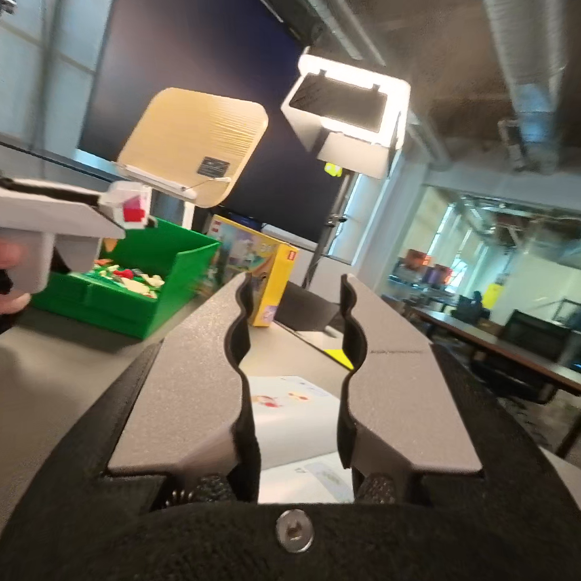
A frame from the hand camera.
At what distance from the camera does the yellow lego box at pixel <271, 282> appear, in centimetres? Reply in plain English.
From the lens, the yellow lego box at pixel <271, 282> is about 51.9 centimetres away.

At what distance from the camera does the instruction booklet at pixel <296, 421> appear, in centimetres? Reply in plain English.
From the lens, the instruction booklet at pixel <296, 421> is about 27.3 centimetres away.

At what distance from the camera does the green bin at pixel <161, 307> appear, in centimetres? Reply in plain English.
From the lens, the green bin at pixel <161, 307> is about 34.5 centimetres away.

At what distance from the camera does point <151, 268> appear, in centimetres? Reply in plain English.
From the lens, point <151, 268> is about 58.5 centimetres away.

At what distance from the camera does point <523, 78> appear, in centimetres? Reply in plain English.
From the lens, point <523, 78> is about 273.5 centimetres away.

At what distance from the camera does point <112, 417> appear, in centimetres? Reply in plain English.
From the lens, point <112, 417> is about 7.2 centimetres away.

